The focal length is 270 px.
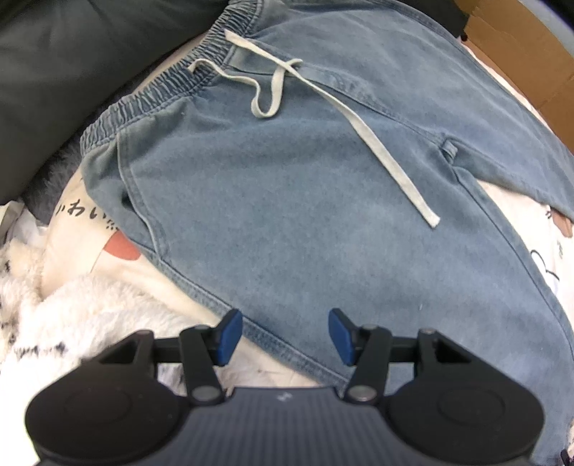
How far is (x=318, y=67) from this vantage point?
9.23 inches

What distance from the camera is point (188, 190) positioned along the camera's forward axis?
0.674ft

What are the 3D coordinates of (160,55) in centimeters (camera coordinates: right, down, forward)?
(-15.4, -23.9, 23.9)

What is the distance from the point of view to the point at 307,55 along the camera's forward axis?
24.3cm

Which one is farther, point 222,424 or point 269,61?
point 269,61

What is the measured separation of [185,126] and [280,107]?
9.1 cm

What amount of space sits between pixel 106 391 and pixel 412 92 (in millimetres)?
357

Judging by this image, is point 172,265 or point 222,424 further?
point 172,265

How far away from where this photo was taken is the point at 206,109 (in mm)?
221

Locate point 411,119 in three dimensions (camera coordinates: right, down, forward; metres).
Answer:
(0.132, -0.133, 0.230)

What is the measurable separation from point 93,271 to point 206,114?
0.176 meters

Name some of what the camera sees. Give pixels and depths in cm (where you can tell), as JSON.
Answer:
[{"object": "pale drawstring", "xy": [377, 147], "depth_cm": 21.3}, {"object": "dark cushion", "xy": [72, 65]}, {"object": "cream printed sheet", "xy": [86, 251], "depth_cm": 19.1}]

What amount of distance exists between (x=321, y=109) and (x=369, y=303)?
0.178 meters

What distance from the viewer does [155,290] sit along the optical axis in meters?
0.193

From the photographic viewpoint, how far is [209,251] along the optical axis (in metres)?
0.199

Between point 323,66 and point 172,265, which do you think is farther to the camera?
point 323,66

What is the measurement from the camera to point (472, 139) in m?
0.258

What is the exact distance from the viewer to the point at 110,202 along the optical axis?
7.25 inches
